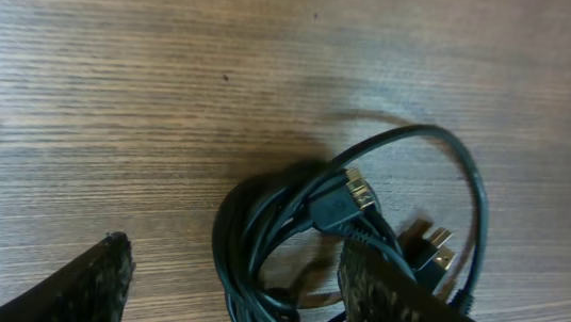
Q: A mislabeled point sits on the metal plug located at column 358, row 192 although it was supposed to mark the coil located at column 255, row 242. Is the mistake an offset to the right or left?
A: right
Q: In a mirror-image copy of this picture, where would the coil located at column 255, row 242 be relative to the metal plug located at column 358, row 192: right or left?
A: right
